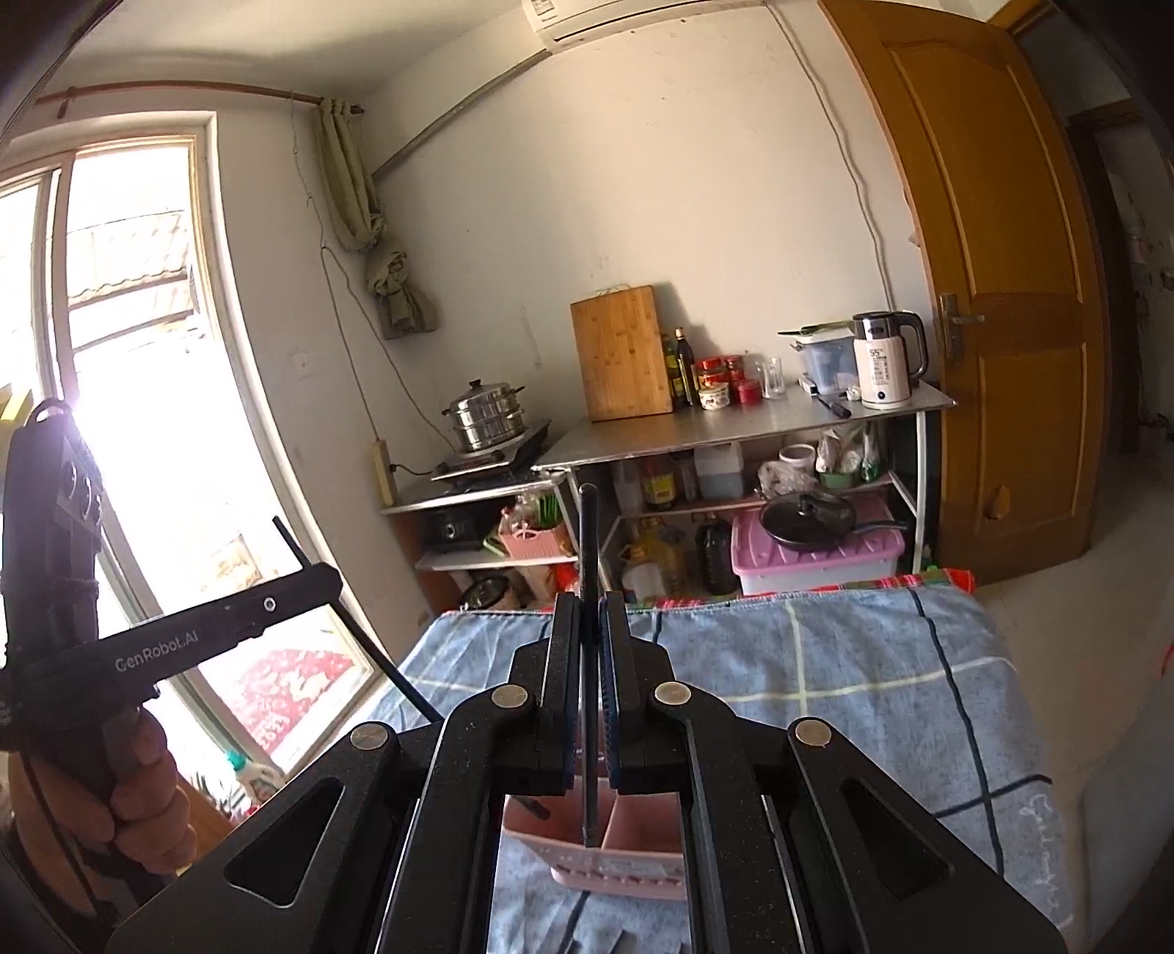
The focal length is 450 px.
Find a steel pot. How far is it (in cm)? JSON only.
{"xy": [486, 415], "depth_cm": 145.9}
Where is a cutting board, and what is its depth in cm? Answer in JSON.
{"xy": [617, 332], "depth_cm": 148.8}
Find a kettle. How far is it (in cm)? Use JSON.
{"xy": [882, 356], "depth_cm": 89.9}
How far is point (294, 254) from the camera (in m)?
1.186
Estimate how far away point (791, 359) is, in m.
1.376
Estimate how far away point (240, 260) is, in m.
0.998
